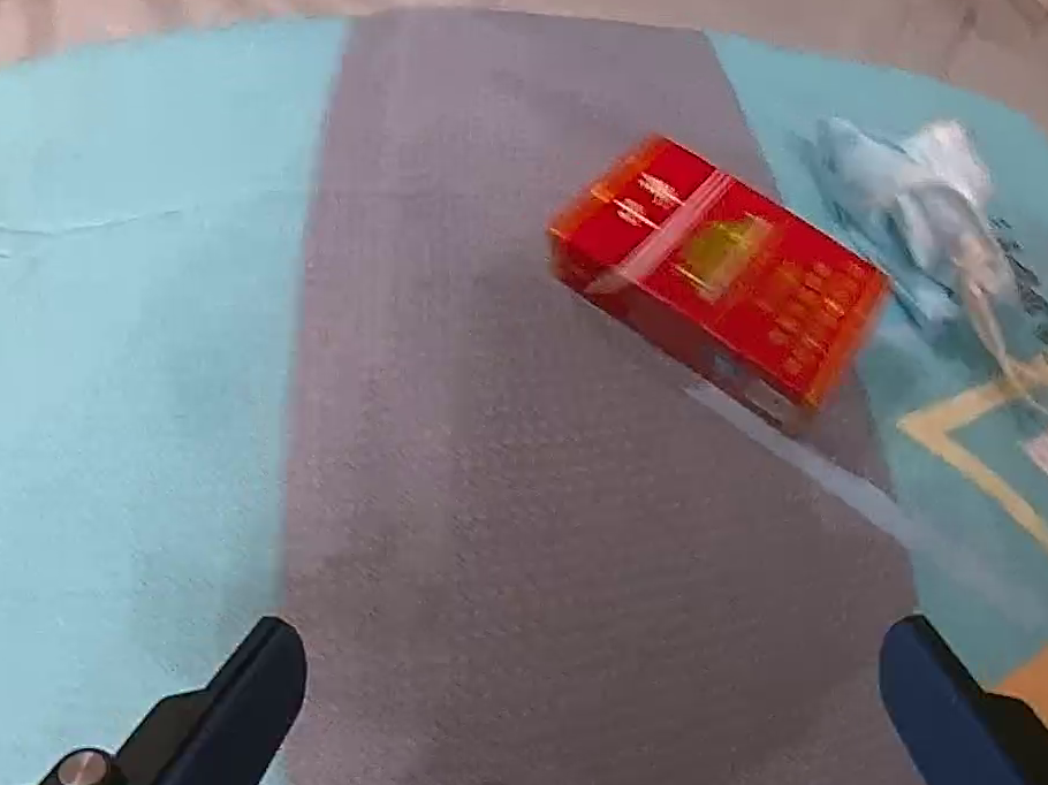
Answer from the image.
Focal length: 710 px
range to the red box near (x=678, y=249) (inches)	7.5
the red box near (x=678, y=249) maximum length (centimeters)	8.8
